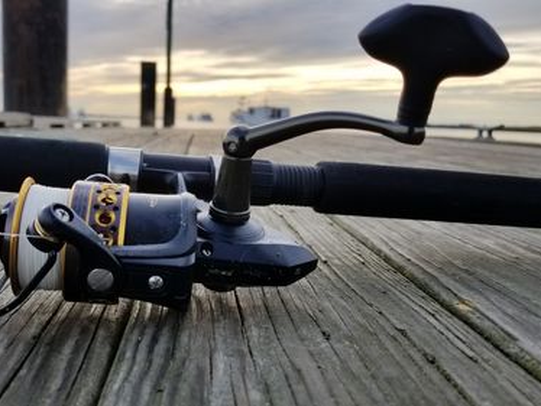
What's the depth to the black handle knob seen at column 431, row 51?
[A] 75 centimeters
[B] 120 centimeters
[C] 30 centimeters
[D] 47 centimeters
[C] 30 centimeters
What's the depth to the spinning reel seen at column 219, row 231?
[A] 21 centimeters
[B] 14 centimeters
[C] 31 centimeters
[C] 31 centimeters
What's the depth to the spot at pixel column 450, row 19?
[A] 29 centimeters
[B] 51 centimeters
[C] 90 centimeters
[A] 29 centimeters
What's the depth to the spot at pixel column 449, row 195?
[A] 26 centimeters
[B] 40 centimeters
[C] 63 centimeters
[B] 40 centimeters
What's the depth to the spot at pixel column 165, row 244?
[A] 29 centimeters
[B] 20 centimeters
[A] 29 centimeters
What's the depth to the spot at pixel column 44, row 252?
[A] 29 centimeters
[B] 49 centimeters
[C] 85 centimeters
[A] 29 centimeters
